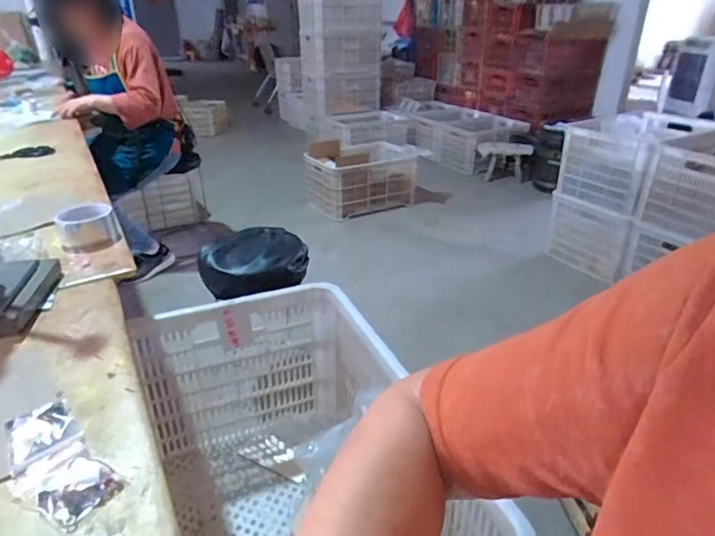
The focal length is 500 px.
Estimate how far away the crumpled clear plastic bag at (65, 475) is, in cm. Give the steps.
Endpoints: (15, 417), (89, 515)
True span ≈ 11.0 cm
Apparent span = √((89 - 15)² + (515 - 417)²) = 123 px
Depth = focal length · true span / apparent span = 500 · 11.0 / 123 = 44.7 cm
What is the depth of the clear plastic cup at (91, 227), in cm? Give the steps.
Endpoints: (58, 237), (116, 221)
True span ≈ 10.7 cm
Apparent span = √((116 - 58)² + (237 - 221)²) = 60 px
Depth = focal length · true span / apparent span = 500 · 10.7 / 60 = 89.2 cm
